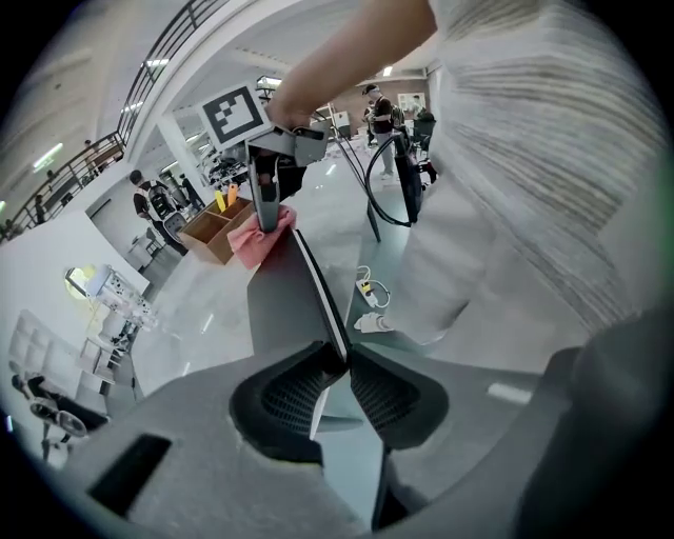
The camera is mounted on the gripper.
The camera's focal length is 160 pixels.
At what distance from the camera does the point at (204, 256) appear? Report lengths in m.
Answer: About 0.375 m
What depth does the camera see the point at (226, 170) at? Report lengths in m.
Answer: About 2.192 m
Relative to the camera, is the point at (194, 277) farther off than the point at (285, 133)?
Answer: Yes
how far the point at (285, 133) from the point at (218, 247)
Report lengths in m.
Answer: About 0.326 m
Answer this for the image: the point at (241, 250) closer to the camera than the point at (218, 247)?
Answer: Yes
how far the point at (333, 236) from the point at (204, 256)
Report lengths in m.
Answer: About 0.372 m
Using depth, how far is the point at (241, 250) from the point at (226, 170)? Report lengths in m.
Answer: About 3.134 m
